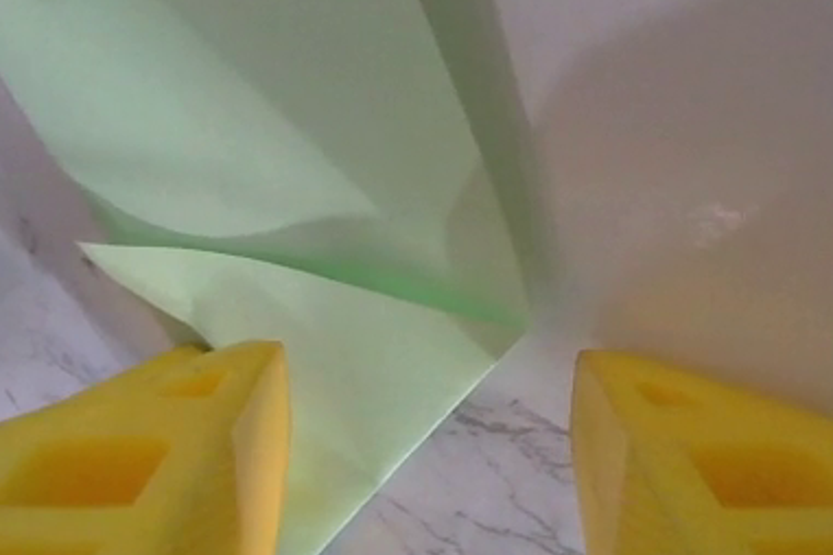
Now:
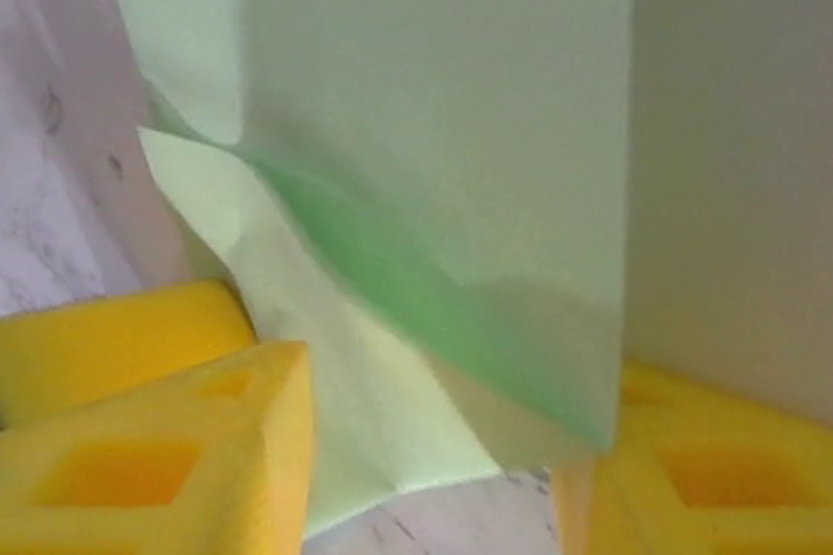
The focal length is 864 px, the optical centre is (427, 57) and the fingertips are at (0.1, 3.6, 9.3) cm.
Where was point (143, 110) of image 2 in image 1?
[92, 210]
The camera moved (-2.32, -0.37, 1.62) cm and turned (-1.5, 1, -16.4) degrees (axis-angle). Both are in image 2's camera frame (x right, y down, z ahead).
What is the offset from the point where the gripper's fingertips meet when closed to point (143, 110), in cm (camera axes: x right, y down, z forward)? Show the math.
Match in image 1: (92, 210)
Lens distortion: small
With the camera's turn undone = (92, 210) rotated by (1.5, -1, 16.4) degrees = (49, 85)
Disparity in x = 49 - 143 = -94 px
Pixels from centre = 49 - 427 = -378 px
Depth = (focal length * move right - pixels from centre * move ahead) / disparity = (864 * (-2.32) - (-378) * 1.62) / (-94) = (-2004.48 - (-612.36)) / (-94) = -1392.12 / (-94) = 14.8 cm
Right of the camera = (x - centre x) * depth / focal length = (143 - 427) * 14.8 / 864 = -4.9 cm
Down from the camera = (y - centre y) * depth / focal length = (110 - 57) * 14.8 / 864 = 0.9 cm
Offset = (right, down, depth) - fingertips = (-4.9, 0.9, 14.8) - (0.1, 3.6, 9.3) = (-5.0, -2.7, 5.5) cm
Would closing now pinch that exact spot? no
